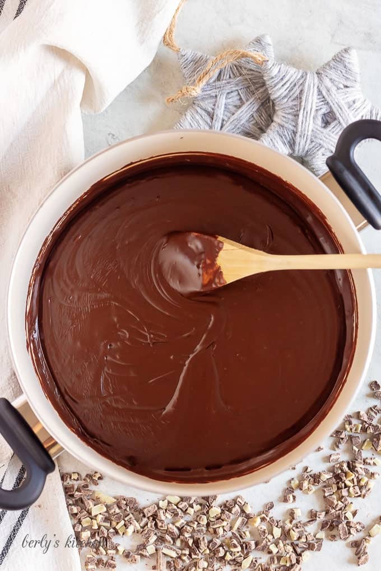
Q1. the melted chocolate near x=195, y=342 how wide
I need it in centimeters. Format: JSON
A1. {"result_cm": 22.0}

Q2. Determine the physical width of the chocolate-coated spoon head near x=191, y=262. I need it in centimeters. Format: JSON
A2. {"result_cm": 4.7}

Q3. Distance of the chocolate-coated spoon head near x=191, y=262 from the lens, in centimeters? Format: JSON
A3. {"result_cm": 55.1}

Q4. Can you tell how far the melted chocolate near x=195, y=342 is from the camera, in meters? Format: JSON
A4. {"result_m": 0.572}

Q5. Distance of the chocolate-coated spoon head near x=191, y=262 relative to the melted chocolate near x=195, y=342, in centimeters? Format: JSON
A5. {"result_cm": 5.7}

